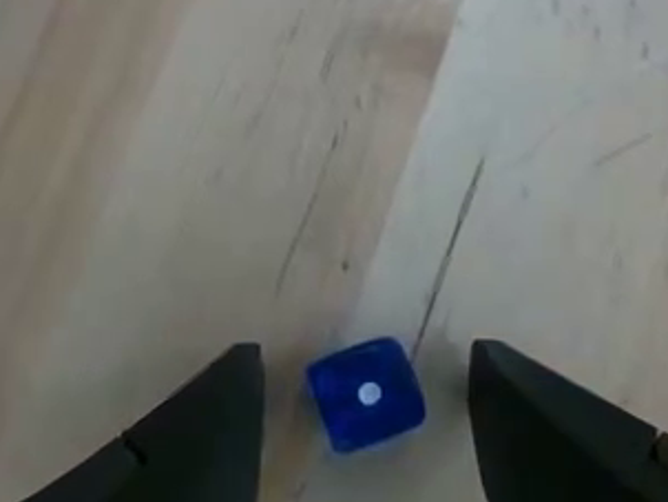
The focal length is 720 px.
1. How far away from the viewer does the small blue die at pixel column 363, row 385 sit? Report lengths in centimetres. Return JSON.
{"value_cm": 9.9}
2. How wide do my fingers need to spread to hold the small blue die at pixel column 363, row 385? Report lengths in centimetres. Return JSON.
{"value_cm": 1.4}
